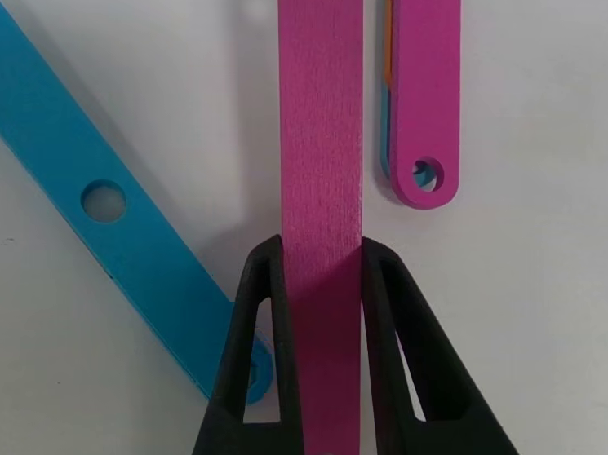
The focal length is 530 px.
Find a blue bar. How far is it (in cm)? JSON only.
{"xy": [79, 193], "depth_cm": 12.0}
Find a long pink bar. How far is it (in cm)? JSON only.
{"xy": [321, 112], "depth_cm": 11.0}
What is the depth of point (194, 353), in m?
0.126
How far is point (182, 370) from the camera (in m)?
0.129
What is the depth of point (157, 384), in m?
0.127
